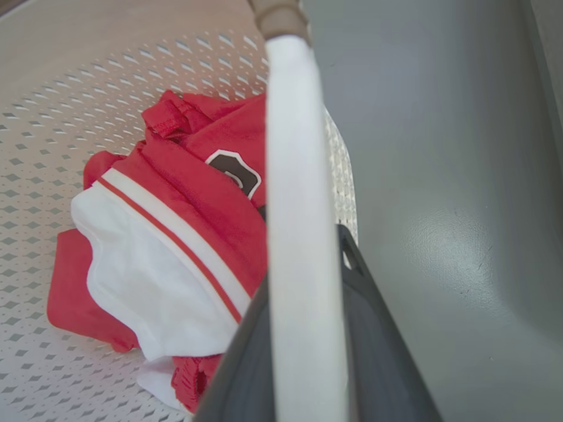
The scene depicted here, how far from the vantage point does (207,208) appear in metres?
0.15

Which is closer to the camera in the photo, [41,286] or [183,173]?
[183,173]

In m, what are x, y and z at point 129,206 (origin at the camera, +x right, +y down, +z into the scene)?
(-0.079, -0.002, 0.156)

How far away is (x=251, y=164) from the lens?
6.03 inches

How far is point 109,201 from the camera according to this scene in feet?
0.54

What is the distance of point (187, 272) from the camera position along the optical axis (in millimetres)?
145

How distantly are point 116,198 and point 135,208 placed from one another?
1.6 centimetres

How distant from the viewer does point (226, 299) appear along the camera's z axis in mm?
141

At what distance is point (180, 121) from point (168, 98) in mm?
16

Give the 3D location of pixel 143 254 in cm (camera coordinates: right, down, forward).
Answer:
(-6.9, 2.2, 15.1)

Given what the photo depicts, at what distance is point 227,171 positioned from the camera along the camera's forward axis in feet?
0.52

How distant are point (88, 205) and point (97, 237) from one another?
0.02m

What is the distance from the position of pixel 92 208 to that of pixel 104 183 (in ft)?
0.06

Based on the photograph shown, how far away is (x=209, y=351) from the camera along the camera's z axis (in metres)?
0.15

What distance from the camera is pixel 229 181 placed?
0.512ft

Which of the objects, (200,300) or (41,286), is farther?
(41,286)

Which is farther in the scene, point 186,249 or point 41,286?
point 41,286

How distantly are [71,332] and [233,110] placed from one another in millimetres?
201

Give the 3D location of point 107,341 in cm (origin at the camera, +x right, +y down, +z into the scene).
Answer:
(-13.1, 9.9, 22.5)

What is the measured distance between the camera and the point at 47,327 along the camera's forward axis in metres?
0.23
